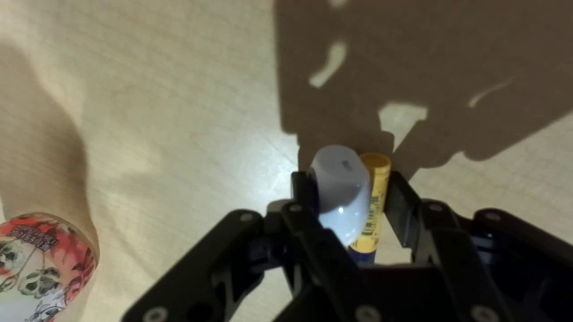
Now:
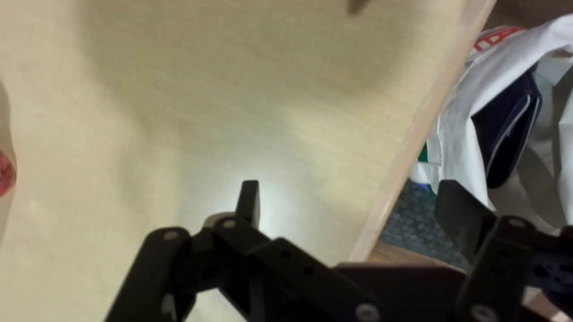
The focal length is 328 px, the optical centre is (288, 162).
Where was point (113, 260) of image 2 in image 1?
out of view
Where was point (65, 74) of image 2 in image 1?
[192, 103]
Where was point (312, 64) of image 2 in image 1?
out of view
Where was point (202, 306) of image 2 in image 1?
out of view
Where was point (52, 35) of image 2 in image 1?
[170, 19]
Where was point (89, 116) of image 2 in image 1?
[234, 182]
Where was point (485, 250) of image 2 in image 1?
on the gripper
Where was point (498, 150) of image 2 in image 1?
out of view
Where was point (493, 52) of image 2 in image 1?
out of view
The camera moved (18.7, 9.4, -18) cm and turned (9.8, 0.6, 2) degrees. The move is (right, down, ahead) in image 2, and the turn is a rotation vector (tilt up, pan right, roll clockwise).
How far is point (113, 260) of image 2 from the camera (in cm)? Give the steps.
Match in image 1: out of view, so can't triangulate
Estimated depth ≈ 41.3 cm
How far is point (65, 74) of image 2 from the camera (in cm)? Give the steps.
Match in image 1: (192, 103)
Lens distortion: small
With the camera's turn undone = (192, 103) rotated by (-9.8, -0.6, -2) degrees = (189, 163)
Disparity in x = 189 − 65 = 124 px
Pixels from centre = 189 − 288 = -99 px
Depth = (focal length × move right − pixels from centre × move ahead) ÷ disparity = (328 × 18.7 − (-99) × (-18)) ÷ 124 = (6133.6 − 1782) ÷ 124 = 4351.6 ÷ 124 = 35.1 cm
